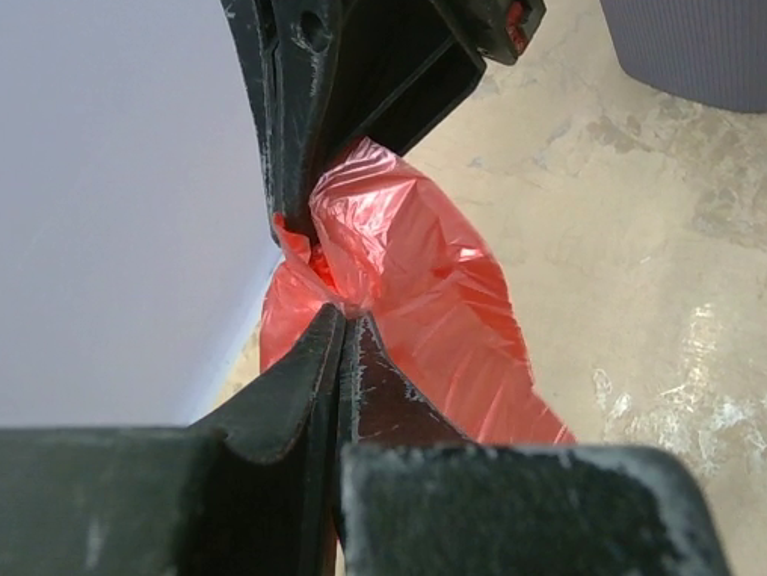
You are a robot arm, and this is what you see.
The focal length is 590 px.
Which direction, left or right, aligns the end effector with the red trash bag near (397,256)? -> right
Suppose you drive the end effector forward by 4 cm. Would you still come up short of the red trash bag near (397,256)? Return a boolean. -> false
